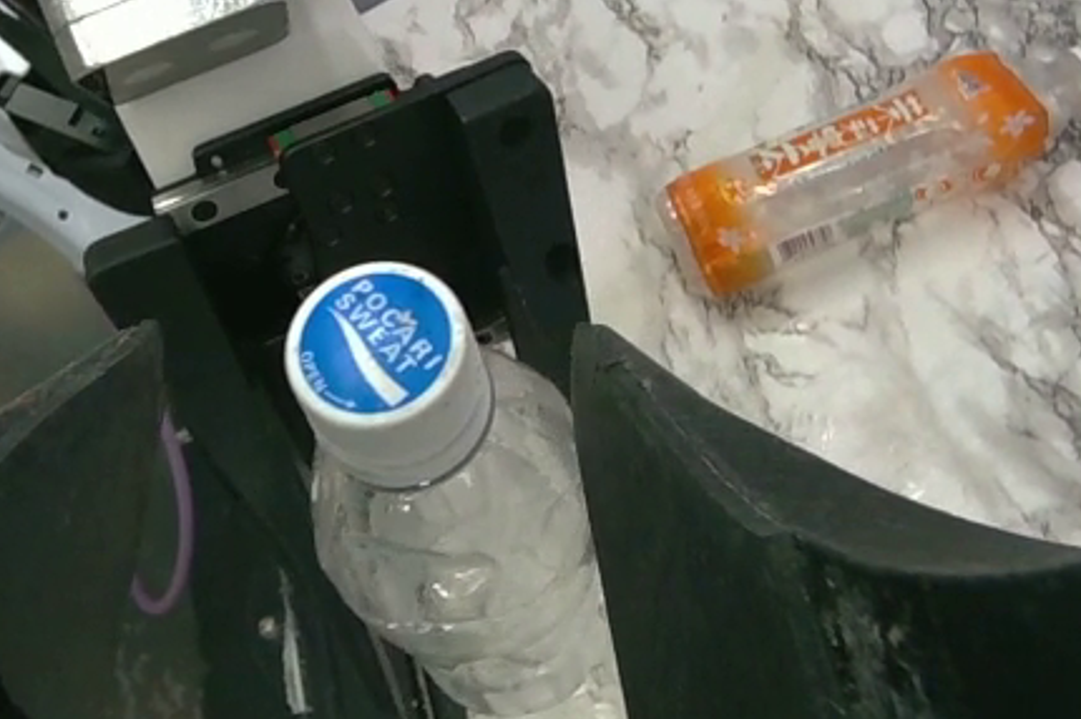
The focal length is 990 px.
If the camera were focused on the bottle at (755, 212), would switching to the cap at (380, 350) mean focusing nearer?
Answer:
Yes.
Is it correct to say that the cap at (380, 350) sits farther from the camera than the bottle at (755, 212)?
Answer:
No.
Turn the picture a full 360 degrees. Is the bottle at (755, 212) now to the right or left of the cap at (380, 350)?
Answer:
Right.
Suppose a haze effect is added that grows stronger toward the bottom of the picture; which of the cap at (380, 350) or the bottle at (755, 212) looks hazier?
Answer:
The cap.
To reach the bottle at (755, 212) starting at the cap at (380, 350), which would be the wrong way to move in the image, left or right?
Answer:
Left.
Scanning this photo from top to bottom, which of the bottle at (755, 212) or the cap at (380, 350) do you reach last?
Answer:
The cap.
